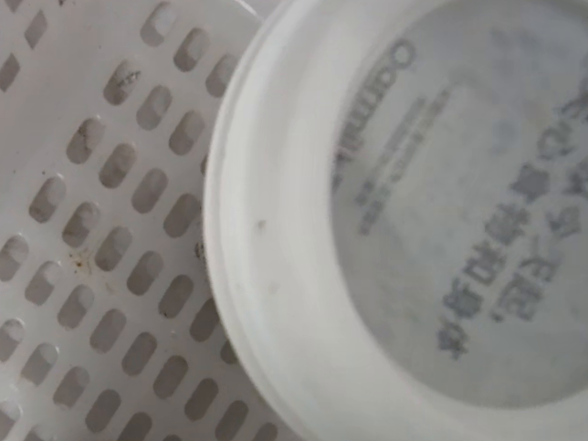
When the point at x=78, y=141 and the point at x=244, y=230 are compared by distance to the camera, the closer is the point at x=244, y=230.
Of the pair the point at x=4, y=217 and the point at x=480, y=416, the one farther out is the point at x=4, y=217.
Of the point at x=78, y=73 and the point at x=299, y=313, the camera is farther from the point at x=78, y=73.
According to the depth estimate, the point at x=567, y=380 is 9.2 cm from the camera.
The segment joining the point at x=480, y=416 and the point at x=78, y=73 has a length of 11.1 cm.
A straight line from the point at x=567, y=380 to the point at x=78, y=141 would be 10.9 cm long.
